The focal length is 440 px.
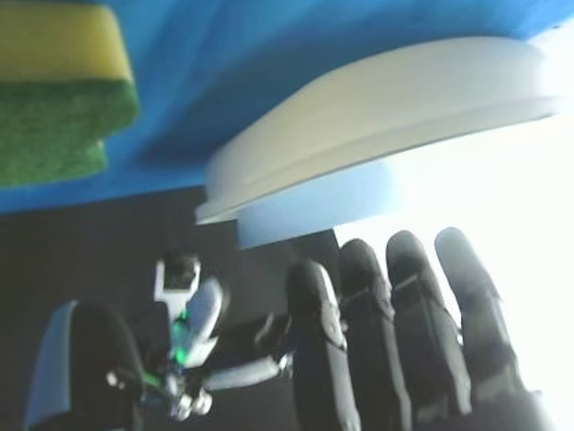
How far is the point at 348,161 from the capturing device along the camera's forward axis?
177 mm

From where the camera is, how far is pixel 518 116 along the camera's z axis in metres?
0.165

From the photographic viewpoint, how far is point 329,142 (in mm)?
187

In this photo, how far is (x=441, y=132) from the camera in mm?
165

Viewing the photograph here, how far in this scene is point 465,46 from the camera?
0.185m

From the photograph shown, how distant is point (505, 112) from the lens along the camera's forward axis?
0.543 ft
